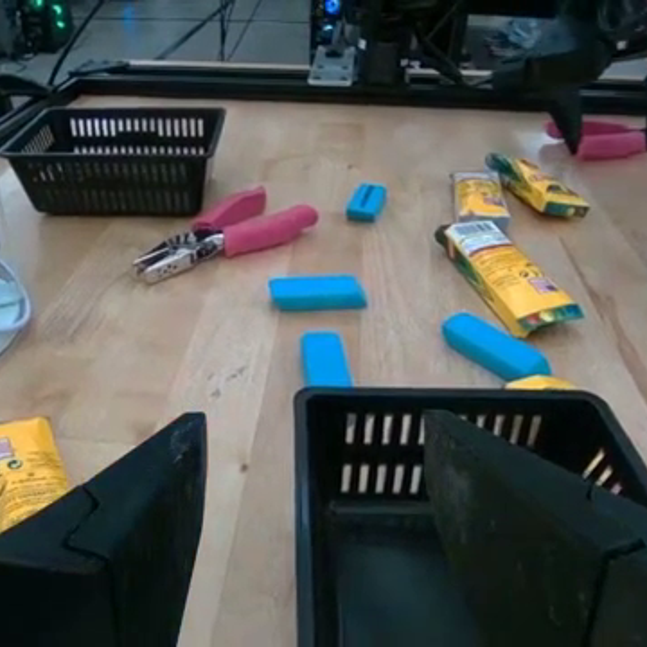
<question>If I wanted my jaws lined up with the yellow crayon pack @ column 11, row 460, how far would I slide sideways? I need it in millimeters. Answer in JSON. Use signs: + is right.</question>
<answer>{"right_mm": -111}</answer>
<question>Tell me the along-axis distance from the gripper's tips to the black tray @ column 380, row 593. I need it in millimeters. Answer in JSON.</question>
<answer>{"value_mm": 72}</answer>
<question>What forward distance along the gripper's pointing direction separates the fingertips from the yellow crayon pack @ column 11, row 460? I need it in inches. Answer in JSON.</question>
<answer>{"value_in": 4.2}</answer>
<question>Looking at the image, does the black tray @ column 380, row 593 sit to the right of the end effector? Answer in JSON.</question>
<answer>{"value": true}</answer>
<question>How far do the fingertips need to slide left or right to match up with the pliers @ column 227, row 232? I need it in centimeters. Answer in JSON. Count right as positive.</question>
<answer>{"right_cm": -3.3}</answer>
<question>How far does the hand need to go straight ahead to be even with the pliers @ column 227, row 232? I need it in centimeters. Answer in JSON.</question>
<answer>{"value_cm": 31.1}</answer>
